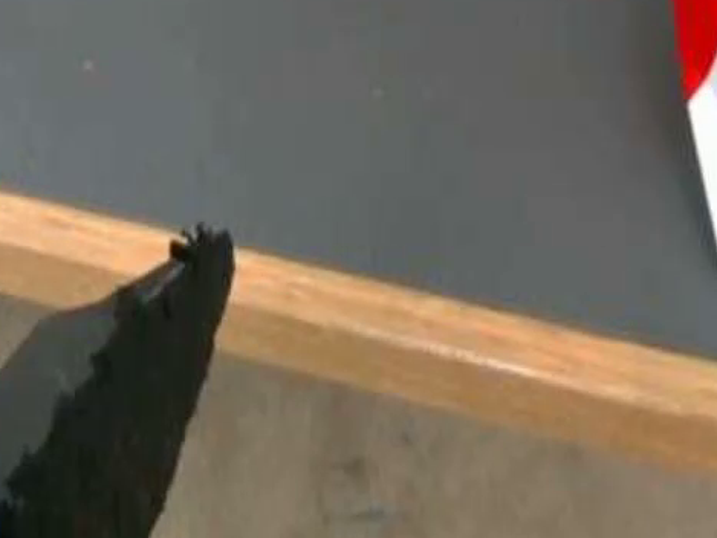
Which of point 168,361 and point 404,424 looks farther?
point 404,424

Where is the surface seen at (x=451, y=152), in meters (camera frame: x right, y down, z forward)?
(0.034, -0.032, 0.268)

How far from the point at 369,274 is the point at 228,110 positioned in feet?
0.249

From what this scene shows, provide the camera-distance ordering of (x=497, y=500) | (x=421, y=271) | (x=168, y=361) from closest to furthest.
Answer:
(x=168, y=361)
(x=421, y=271)
(x=497, y=500)

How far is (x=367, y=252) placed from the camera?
0.802ft

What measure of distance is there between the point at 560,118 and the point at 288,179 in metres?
0.102

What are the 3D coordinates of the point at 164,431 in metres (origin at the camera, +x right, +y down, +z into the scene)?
(-0.027, 0.017, 0.112)

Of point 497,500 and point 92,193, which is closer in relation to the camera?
point 92,193

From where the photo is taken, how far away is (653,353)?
221 millimetres

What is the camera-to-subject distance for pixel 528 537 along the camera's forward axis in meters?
0.963

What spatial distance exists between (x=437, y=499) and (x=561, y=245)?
785 mm

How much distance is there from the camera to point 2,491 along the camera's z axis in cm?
8.3

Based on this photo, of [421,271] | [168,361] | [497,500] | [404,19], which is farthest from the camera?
[497,500]

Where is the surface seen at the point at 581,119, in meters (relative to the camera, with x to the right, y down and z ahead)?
(0.085, -0.043, 0.274)

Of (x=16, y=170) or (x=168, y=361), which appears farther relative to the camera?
(x=16, y=170)

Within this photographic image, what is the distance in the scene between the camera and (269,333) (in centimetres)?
23.7

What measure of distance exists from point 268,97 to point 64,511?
0.664 ft

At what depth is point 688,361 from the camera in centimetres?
21.9

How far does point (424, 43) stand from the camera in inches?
11.64

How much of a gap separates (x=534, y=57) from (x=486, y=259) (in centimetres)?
8.3

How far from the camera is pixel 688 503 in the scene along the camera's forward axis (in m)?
0.977

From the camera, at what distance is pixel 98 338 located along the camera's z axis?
0.337 feet

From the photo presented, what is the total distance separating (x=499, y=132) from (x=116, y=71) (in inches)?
5.50
